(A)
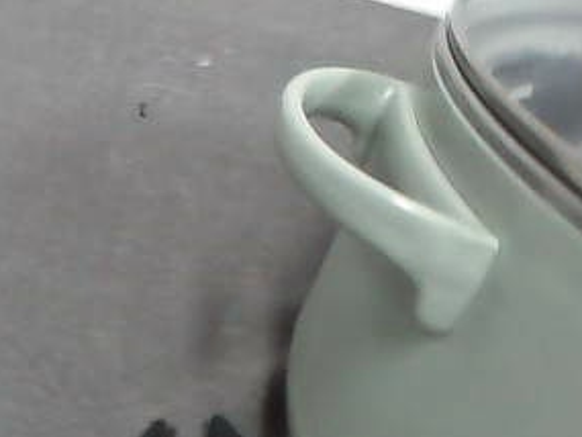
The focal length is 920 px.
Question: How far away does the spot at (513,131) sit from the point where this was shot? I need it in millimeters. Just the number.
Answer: 193

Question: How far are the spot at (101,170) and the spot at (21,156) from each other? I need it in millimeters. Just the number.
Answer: 36

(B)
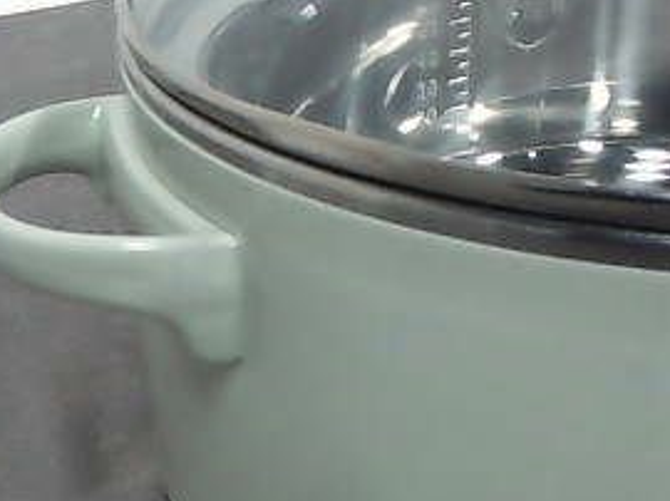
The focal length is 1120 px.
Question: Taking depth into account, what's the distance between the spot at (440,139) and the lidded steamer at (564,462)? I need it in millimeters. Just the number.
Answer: 184

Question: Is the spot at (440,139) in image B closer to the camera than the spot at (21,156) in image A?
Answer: yes

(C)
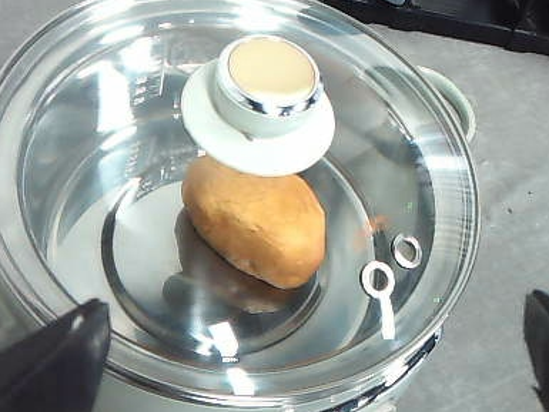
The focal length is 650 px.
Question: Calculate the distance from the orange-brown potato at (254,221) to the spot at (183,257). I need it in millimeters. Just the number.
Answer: 70

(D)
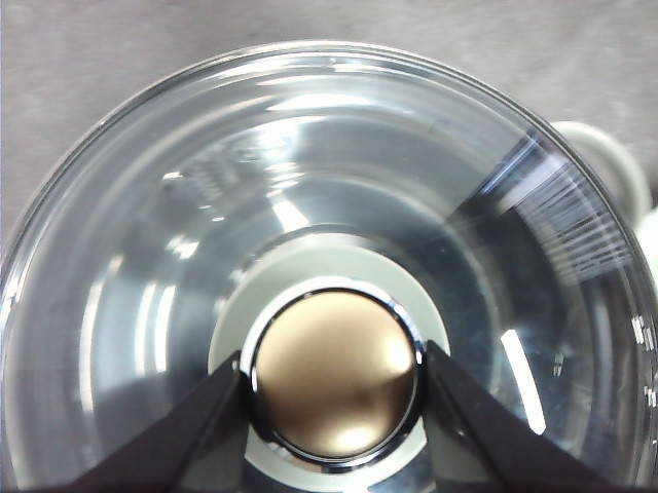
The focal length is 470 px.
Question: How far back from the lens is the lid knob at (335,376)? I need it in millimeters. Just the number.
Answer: 113

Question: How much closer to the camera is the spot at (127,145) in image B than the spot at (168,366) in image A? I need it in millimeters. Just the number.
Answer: 100

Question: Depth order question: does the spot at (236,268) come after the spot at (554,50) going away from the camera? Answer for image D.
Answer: no

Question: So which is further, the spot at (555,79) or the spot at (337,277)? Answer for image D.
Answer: spot at (555,79)

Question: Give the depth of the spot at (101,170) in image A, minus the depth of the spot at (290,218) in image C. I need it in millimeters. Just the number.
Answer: 61

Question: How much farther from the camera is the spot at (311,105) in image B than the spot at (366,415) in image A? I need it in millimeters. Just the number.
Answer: 71

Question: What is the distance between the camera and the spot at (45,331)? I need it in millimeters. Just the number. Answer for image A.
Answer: 313

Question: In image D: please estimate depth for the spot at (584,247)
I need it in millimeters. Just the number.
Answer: 195

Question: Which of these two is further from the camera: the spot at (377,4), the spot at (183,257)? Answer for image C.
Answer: spot at (377,4)

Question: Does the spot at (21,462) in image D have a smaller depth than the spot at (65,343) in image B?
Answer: yes

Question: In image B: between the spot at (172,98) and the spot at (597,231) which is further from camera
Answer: spot at (172,98)

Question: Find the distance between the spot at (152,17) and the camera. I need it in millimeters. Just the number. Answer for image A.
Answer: 588

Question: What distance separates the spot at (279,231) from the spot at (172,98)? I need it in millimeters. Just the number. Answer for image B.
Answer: 35

